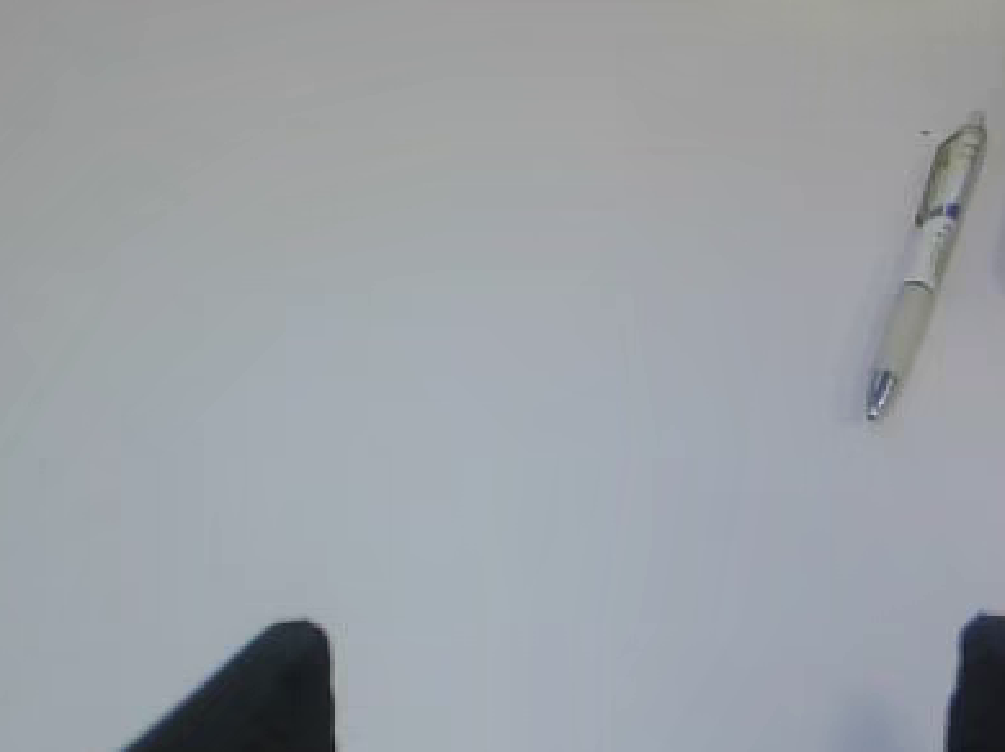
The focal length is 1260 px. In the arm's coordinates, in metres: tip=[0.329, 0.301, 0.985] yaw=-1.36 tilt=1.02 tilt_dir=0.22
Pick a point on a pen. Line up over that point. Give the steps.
Pen: pixel (957, 166)
Spot straight below the gripper: below the picture
Gap right in the picture ≈ 0.116 m
Gap up in the picture ≈ 0.291 m
Picture right, in the arm's axes = (cos(yaw), sin(yaw)) = (cos(-1.36), sin(-1.36)) = (0.209, -0.978)
Picture up, in the arm's axes = (-sin(yaw), cos(yaw)) = (0.978, 0.209)
Move = gap right * picture right + gap up * picture up = 0.116 * (0.209, -0.978) + 0.291 * (0.978, 0.209) = (0.309, -0.053) m
Target = tip + move = (0.329, 0.301) + (0.309, -0.053) = (0.638, 0.248) m
Length of the move = sqrt(0.309^2 + (-0.053)^2) = 0.314 m
Lined up before moving (within 0.02 m)? 0.314 >= 0.02, so no
